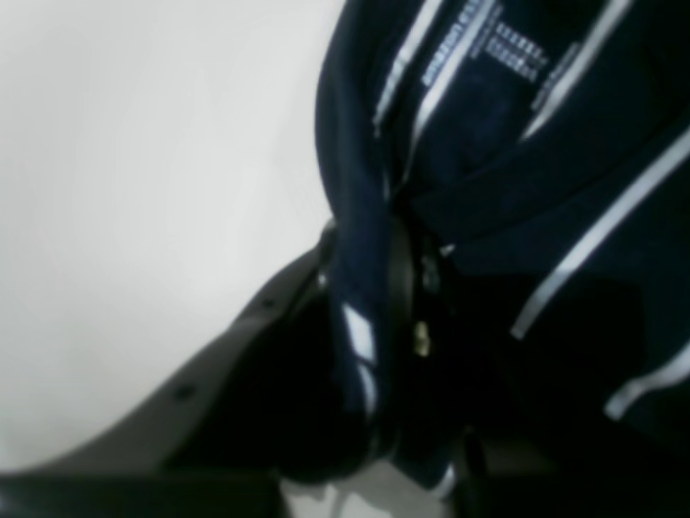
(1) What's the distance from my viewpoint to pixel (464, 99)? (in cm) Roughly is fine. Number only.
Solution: 10
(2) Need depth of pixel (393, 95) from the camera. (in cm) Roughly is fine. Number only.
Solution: 10
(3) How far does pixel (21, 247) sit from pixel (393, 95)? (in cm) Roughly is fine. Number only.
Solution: 15
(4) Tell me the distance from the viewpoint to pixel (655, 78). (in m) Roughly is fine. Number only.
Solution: 0.09
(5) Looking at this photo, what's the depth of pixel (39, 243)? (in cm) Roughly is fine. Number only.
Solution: 15
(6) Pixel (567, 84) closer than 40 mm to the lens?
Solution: no
